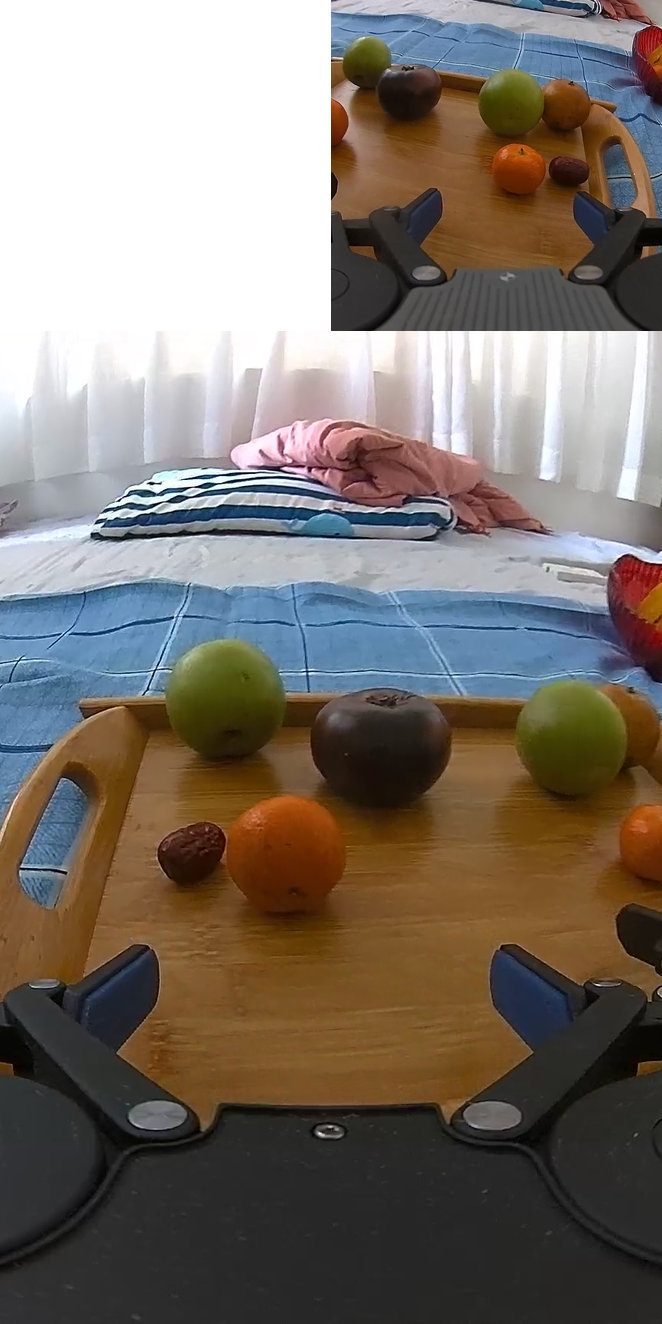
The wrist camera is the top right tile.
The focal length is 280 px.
Q1. Before I do anything, I need to know how wide the tangerine at (518, 169) is. (in meters) Tell me briefly.
A1. Approximately 0.038 meters.

Q2. How far would I have to move to get from the red bowl at (645, 68) to the tangerine at (518, 169) in a straight line (meters)? Tell me briefly.
A2. It comes to 0.322 meters.

Q3. In terms of distance to the camera, which is greater: the tangerine at (518, 169) or the brown-orange fruit at (566, 109)? Tell me briefly.
A3. I think the brown-orange fruit.

Q4. distance camera the red bowl at (645, 68)
(in meters) Tell me briefly.
A4. 0.396 meters from the camera.

